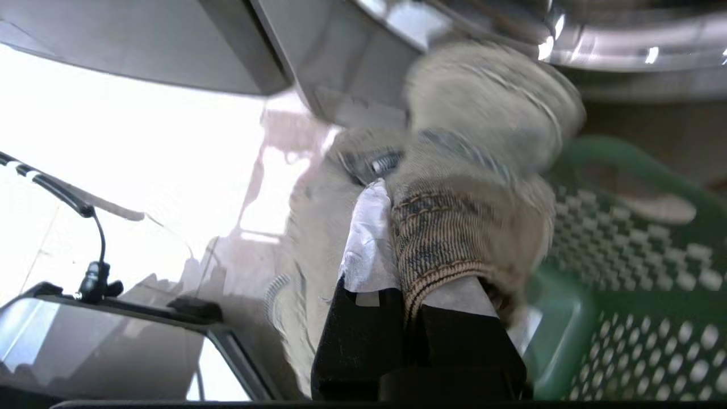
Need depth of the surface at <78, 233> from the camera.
69.6cm.
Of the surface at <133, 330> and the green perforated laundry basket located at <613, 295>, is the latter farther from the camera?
Yes.
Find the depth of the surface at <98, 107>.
74.7cm.
